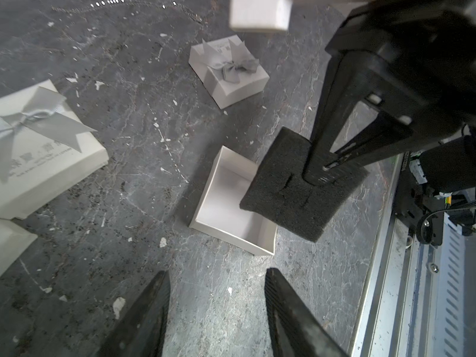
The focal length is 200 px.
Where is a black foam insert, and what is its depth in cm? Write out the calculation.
Pixel: (288, 200)
Edges: (259, 165), (339, 208)
Size in the image = √((339 − 259)² + (208 − 165)²) = 91 px
True size ≈ 6.4 cm
Distance = focal length × true size ÷ size in the image = 200 × 6.4 ÷ 91 = 14.1 cm
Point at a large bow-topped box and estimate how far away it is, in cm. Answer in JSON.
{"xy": [25, 148], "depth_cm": 13.9}
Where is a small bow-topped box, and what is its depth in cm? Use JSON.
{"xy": [229, 71], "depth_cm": 23.7}
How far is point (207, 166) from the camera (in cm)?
21.7
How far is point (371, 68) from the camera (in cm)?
9.4
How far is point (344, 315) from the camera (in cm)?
20.1
